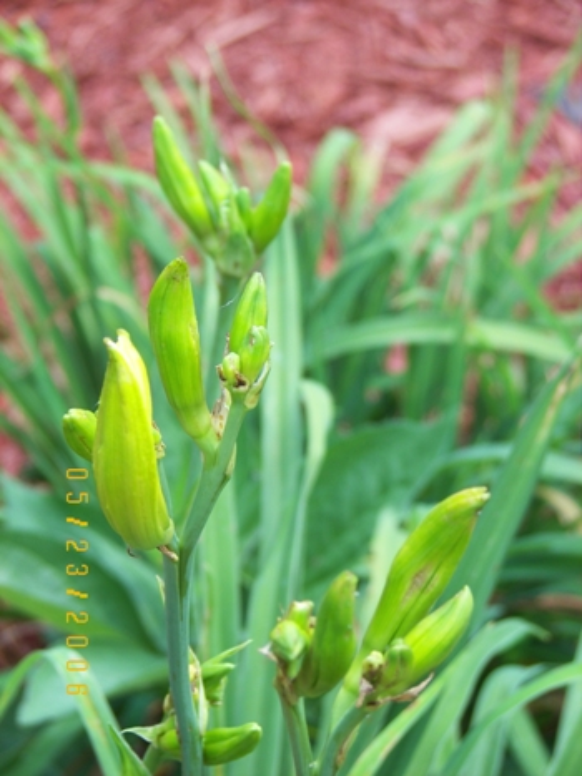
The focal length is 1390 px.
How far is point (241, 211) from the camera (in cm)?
53.3
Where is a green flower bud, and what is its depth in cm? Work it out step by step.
Pixel: (128, 452)
Edges: (118, 331), (138, 549)
Apparent size = √((138 - 118)² + (549 - 331)²) = 219 px
Physical size ≈ 5.7 cm
Depth = focal length × physical size / apparent size = 1390 × 5.7 / 219 = 36.2 cm
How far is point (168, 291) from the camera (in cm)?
37.7
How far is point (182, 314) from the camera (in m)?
0.378
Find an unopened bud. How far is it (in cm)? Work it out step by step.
Pixel: (80, 432)
Edges: (77, 409), (85, 459)
Apparent size = √((85 - 77)² + (459 - 409)²) = 51 px
Physical size ≈ 1.4 cm
Depth = focal length × physical size / apparent size = 1390 × 1.4 / 51 = 38.2 cm
